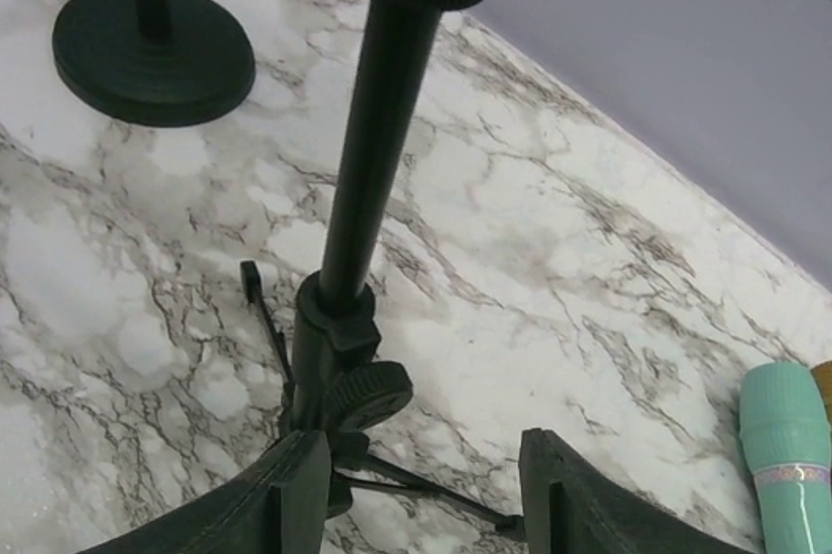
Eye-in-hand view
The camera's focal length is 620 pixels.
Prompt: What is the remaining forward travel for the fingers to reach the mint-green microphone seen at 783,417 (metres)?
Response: Roughly 0.110 metres

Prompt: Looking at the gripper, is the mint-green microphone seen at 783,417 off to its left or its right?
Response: Right

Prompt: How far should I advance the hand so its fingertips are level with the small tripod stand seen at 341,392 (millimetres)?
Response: Roughly 8 millimetres

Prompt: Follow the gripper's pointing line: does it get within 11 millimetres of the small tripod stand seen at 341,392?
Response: No

